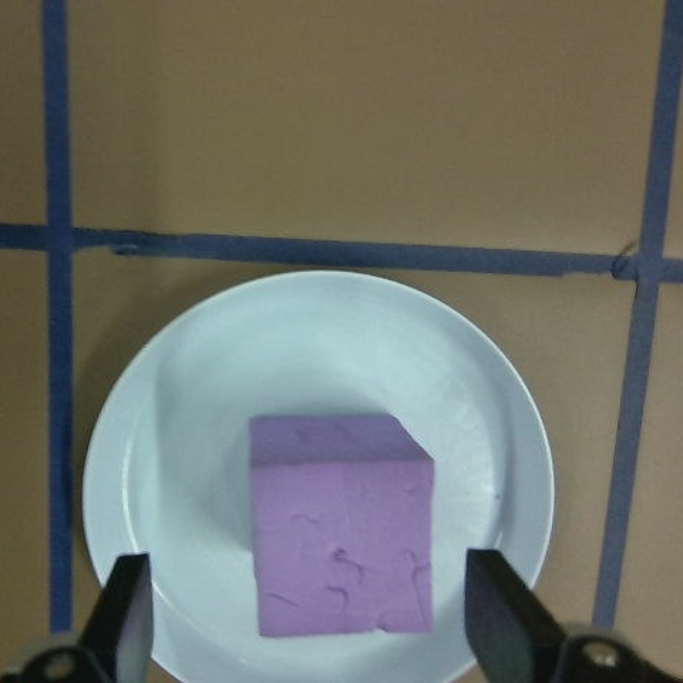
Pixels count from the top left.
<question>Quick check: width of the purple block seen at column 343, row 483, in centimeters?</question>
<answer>6 cm</answer>
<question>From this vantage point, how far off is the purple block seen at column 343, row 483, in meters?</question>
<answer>Estimated at 0.21 m.</answer>
